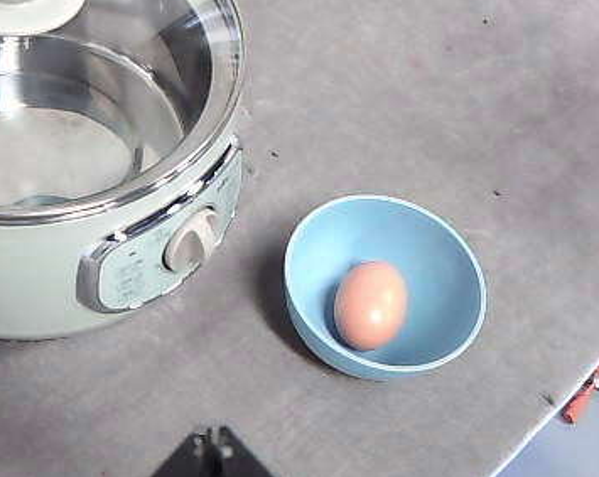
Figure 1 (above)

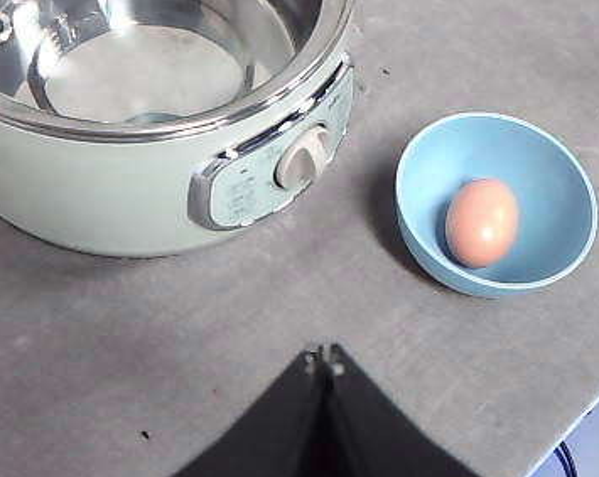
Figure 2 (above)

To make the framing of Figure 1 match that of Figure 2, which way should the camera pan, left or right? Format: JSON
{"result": "left"}
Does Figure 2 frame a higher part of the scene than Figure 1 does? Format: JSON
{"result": "no"}
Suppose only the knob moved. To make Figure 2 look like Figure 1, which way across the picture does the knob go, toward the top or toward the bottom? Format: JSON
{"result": "toward the bottom"}
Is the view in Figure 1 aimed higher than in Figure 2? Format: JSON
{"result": "yes"}
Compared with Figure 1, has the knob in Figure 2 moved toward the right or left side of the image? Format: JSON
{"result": "right"}
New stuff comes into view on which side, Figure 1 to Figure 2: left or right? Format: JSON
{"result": "left"}
